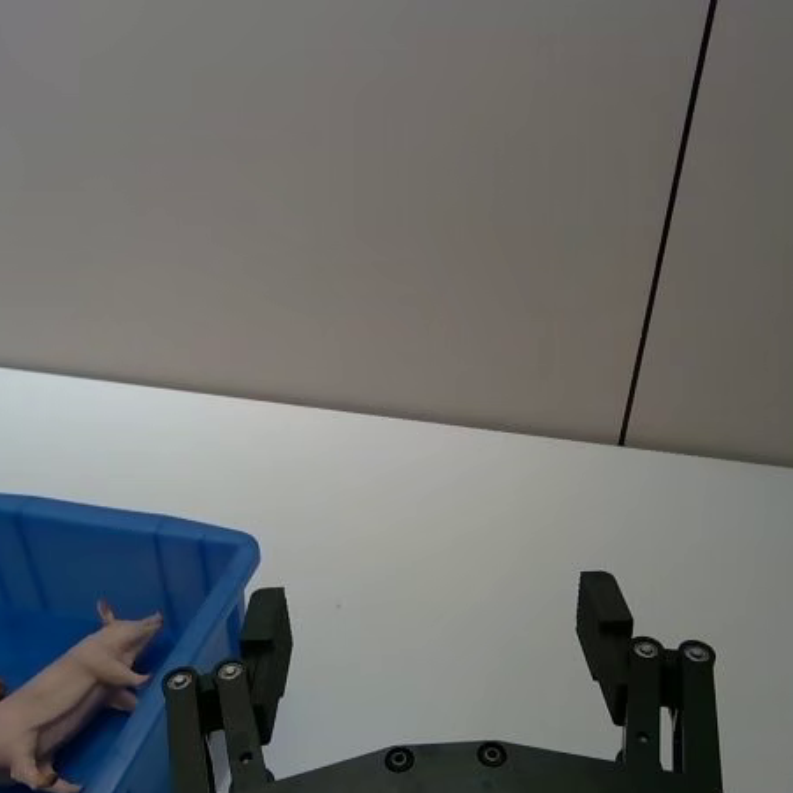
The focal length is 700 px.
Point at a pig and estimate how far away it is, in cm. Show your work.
Position in the image: (16, 742)
Edges: (11, 783), (118, 619)
Size in pixels = √((118 − 11)² + (783 − 619)²) = 196 px
Real size ≈ 8.0 cm
Depth = focal length × real size ÷ size in pixels = 700 × 8.0 ÷ 196 = 28.6 cm
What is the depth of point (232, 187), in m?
0.505
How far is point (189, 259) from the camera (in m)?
0.539
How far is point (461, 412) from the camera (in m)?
0.561
